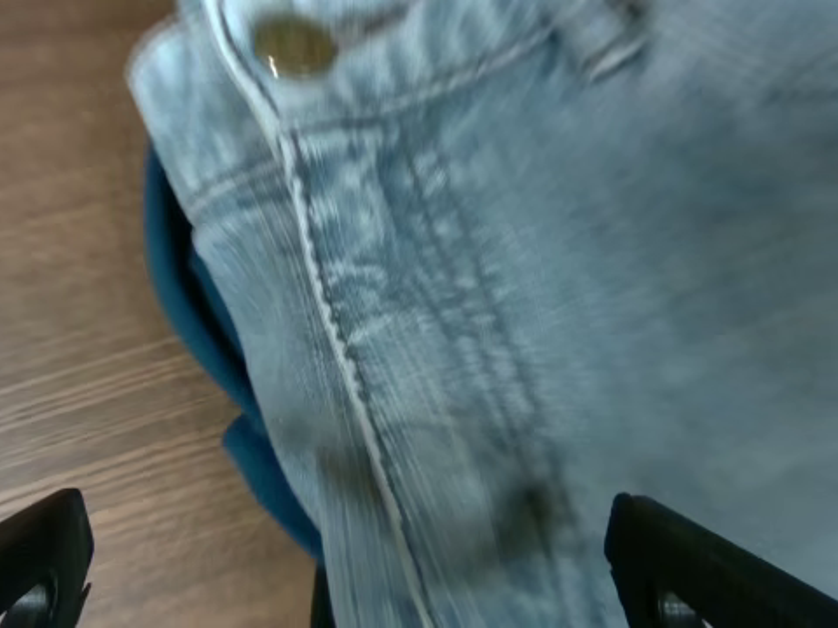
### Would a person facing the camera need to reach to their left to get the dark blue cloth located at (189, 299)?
no

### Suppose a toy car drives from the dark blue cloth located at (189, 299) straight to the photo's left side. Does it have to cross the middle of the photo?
no

